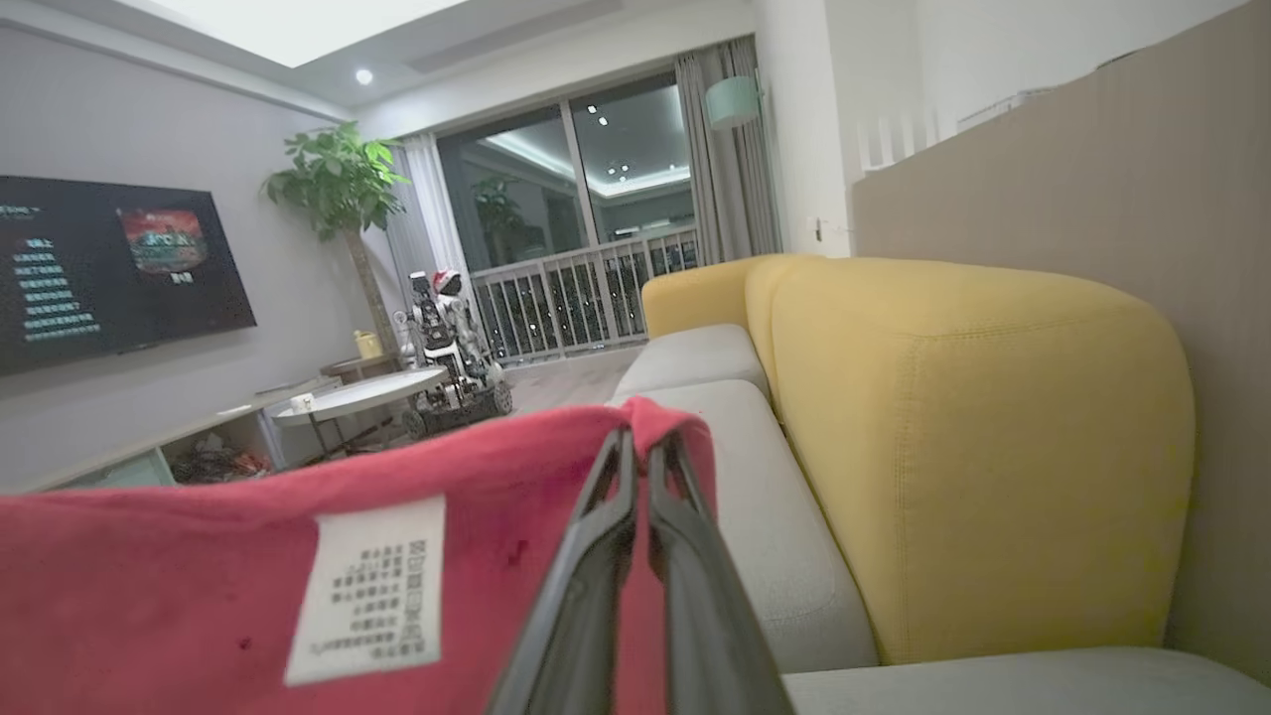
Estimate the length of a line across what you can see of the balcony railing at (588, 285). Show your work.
True size ≈ 80.6 cm
Endpoints: (581, 249), (602, 346)
Apparent size = √((602 − 581)² + (346 − 249)²) = 99 px
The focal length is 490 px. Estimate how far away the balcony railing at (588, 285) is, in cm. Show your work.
Depth = focal length × true size / apparent size = 490 × 80.6 / 99 = 398.9 cm
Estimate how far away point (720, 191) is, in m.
3.454
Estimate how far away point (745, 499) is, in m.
0.821
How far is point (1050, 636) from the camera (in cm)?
47.3
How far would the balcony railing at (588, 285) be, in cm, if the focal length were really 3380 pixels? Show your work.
Depth = focal length × true size / apparent size = 3380 × 80.6 / 99 = 2751.8 cm
